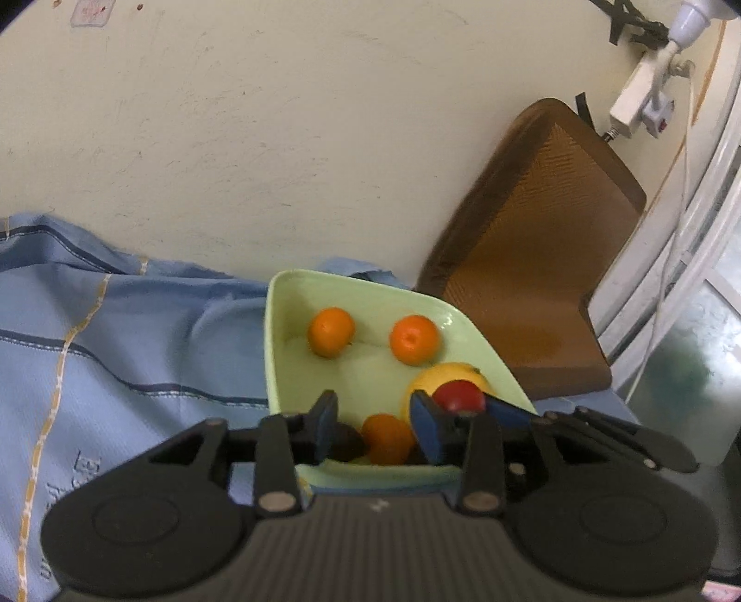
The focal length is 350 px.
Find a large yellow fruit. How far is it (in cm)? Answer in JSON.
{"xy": [430, 379], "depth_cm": 20.3}
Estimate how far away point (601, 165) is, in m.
0.302
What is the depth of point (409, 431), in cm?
18.9
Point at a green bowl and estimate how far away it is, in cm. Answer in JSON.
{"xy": [369, 379], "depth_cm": 26.1}
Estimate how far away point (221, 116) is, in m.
0.189
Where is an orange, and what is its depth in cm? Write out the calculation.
Position in the image: (330, 333)
Opposite edges: (313, 350), (347, 313)
Span in the image = √((347 - 313)² + (350 - 313)²) = 50 px
True span ≈ 3.7 cm
Distance = focal length × true span / span in the image = 350 × 3.7 / 50 = 25.9 cm
